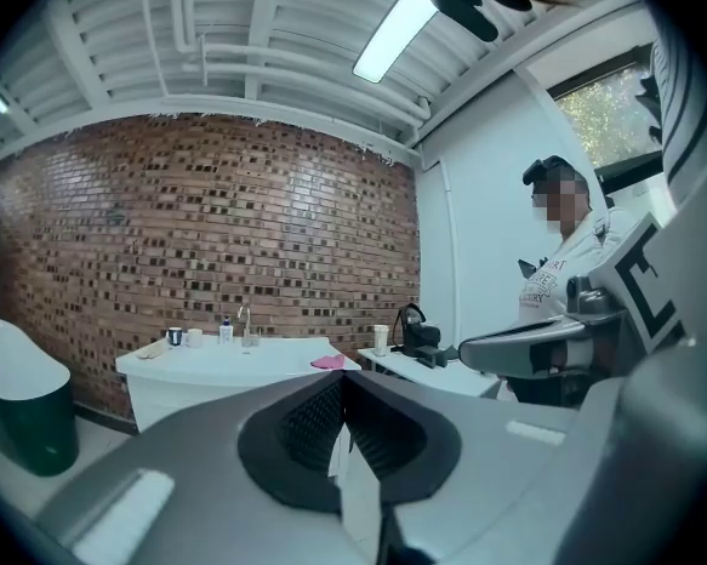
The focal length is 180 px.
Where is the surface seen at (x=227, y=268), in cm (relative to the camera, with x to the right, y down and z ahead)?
(-75.1, -8.5, 95.6)

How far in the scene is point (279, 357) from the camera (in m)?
0.832

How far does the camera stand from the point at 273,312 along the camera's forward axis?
1.064 meters

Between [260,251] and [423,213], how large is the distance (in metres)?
1.444

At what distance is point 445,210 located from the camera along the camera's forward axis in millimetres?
1404

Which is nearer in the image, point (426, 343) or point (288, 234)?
point (426, 343)

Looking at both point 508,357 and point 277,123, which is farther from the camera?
point 277,123

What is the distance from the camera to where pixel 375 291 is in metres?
1.404

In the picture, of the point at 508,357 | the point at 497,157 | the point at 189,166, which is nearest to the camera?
the point at 508,357

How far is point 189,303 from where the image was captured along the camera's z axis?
84.1 centimetres

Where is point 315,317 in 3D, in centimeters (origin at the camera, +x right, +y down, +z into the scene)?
(-24.8, 23.0, 118.4)

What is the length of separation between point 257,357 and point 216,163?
4.192ft

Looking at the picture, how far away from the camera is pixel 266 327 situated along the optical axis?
1036mm

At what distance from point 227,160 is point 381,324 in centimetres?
165.3

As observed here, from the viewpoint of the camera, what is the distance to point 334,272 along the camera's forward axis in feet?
4.148

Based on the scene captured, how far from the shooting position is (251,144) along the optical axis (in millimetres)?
1037

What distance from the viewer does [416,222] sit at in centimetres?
167.3

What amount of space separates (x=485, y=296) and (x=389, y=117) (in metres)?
1.979

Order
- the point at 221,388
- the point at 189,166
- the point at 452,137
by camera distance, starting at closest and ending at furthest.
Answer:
1. the point at 221,388
2. the point at 189,166
3. the point at 452,137

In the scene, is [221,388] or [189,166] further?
[189,166]

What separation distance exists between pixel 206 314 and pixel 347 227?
1.108 meters

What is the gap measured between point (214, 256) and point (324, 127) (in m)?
1.362

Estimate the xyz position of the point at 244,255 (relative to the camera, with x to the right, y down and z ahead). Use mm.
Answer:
(-664, -168, 1006)
